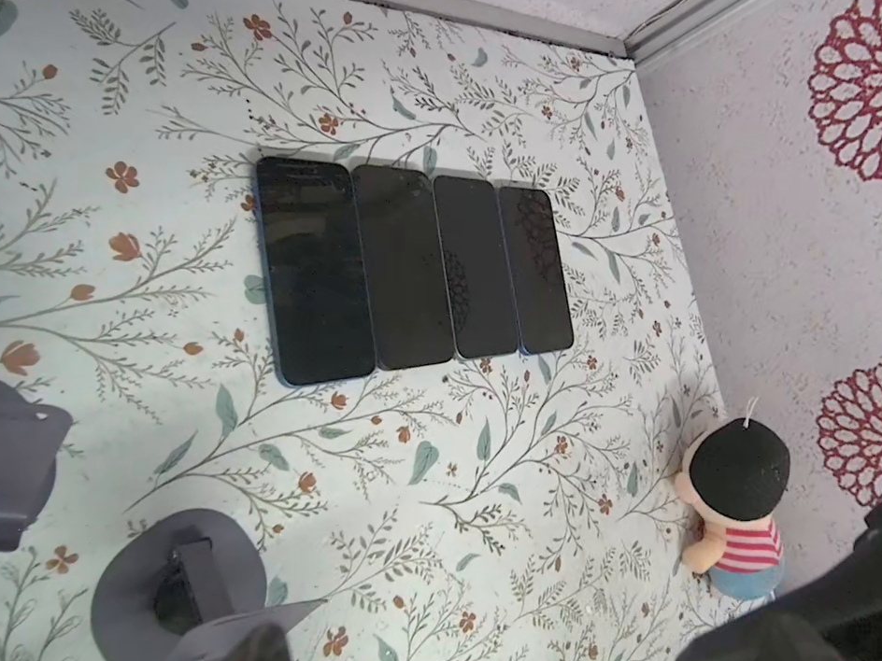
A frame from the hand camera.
Should a centred tool travel away from or towards the right side of the frame to grab the striped shirt at x=750, y=555?
[A] away from
[B] towards
-> [B]
If a finger tracing straight across the picture must touch the phone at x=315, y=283 before the plush doll, does it start from the right or left?
[A] left
[B] right
-> [A]
Would the plush doll have to move leftward in the image to sit directly above or below the phone?
[A] no
[B] yes
-> [B]
If the striped shirt at x=750, y=555 had to be moved to sit on the centre marker, should it go left or right?
[A] left
[B] right
-> [A]
Towing the phone and the plush doll away from the lens together, is the plush doll the trailing one?
[A] no
[B] yes
-> [A]
